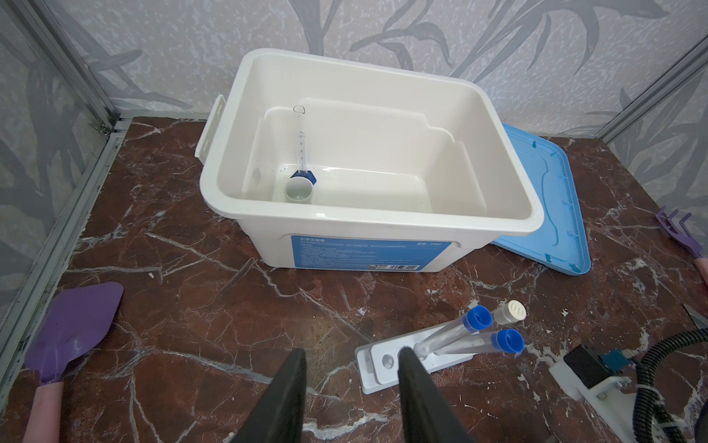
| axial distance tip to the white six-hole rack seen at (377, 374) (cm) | 10.7 |
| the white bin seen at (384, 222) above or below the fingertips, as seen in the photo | above |
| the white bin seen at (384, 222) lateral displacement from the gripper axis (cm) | right by 2.9 |
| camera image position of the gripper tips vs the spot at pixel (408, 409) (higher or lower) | higher |
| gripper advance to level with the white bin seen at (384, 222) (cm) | 12.7 |
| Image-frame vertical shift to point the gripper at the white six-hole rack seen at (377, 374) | down |
